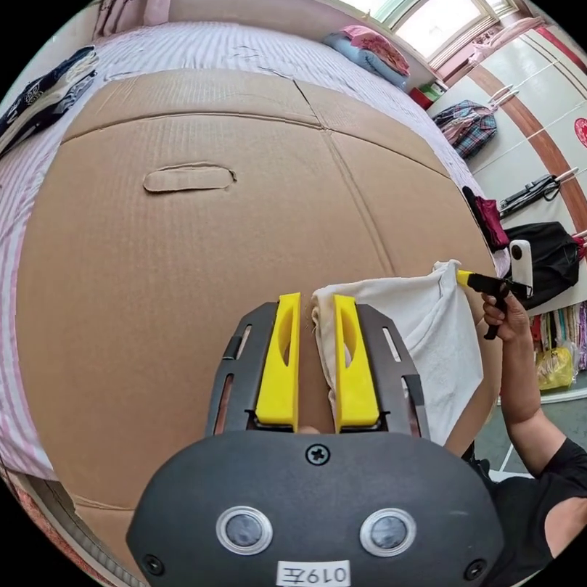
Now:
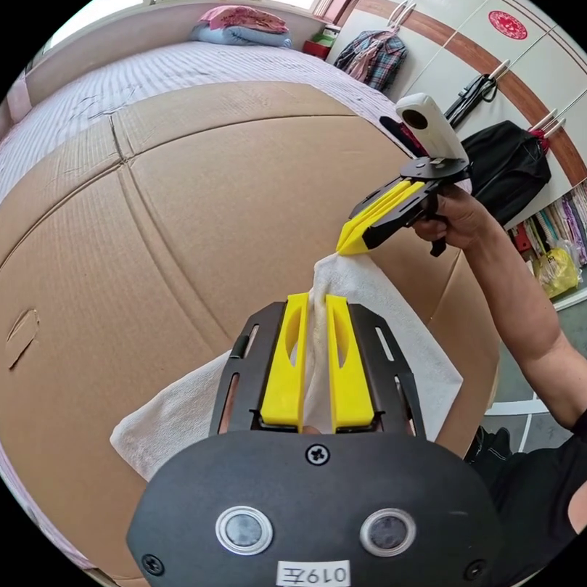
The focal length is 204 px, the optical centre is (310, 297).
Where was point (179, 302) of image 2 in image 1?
[371, 242]
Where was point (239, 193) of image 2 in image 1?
[399, 201]
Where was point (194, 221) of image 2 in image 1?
[378, 202]
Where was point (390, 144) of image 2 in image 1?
[468, 211]
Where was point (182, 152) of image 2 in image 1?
[364, 151]
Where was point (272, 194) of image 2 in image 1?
[414, 213]
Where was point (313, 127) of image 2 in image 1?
[429, 178]
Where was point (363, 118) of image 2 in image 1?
[453, 182]
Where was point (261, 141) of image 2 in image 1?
[406, 173]
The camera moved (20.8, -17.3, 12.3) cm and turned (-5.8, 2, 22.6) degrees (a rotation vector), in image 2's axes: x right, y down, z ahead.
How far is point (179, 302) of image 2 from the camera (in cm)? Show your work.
Match in image 1: (371, 242)
Lens distortion: too large to triangulate
Depth by eye ≈ 22.3 cm
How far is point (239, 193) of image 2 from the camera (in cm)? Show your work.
Match in image 1: (399, 201)
Lens distortion: too large to triangulate
Depth by eye ≈ 30.4 cm
